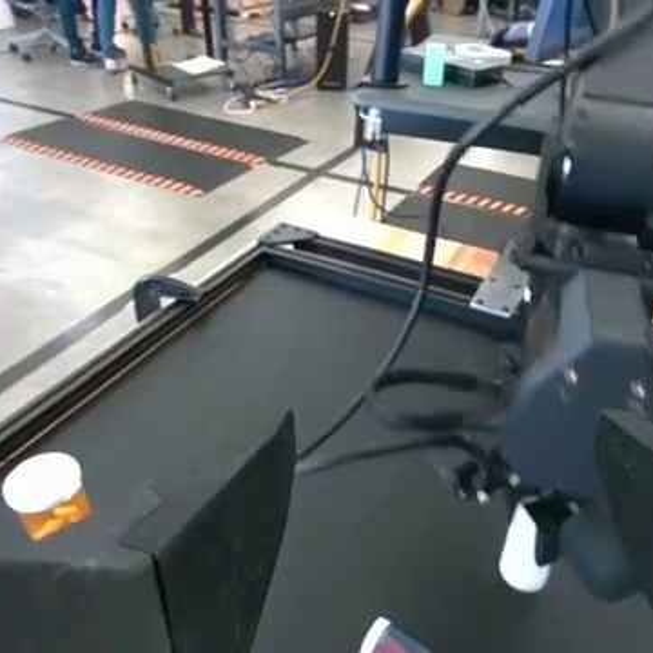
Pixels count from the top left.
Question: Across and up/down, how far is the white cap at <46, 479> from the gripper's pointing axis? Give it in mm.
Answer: left 244 and down 170

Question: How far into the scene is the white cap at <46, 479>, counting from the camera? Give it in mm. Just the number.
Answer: 389

